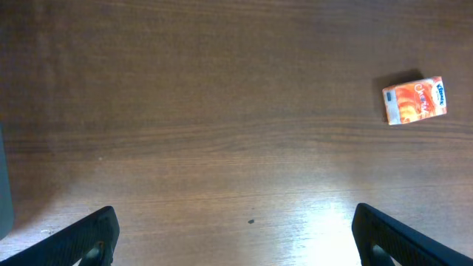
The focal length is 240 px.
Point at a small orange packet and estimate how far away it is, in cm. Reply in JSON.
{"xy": [414, 99], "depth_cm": 31.8}
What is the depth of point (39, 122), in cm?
27.1
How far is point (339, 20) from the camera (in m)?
0.323
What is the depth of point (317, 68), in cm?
32.3
